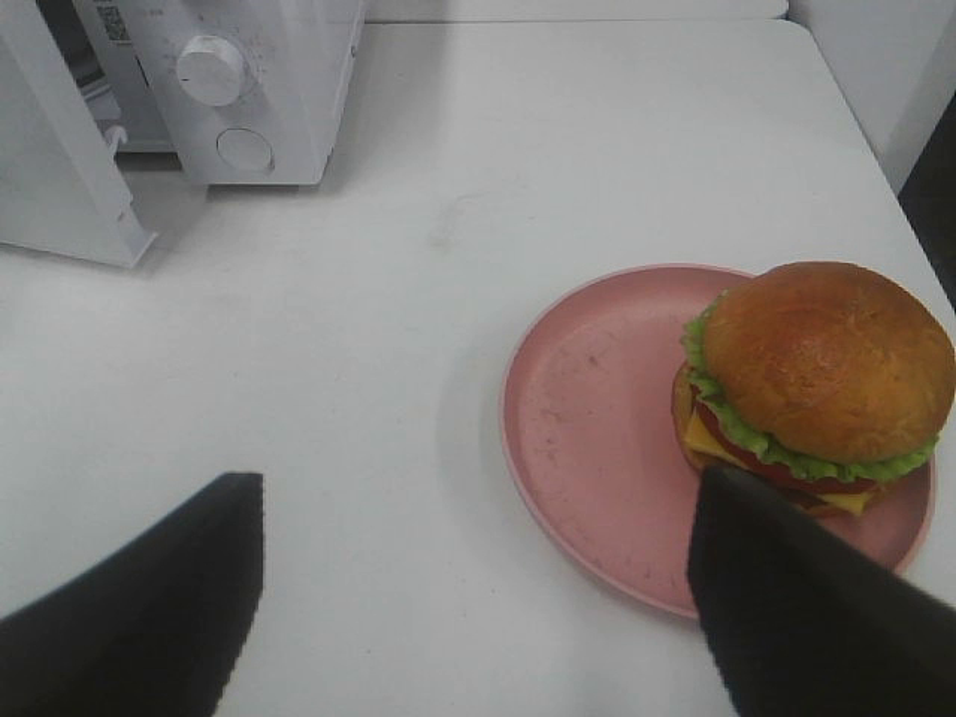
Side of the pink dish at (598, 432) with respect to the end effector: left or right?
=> I'm going with right.
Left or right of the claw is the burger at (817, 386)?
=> It's right for the burger at (817, 386).
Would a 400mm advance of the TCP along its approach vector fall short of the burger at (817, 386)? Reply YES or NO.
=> NO.
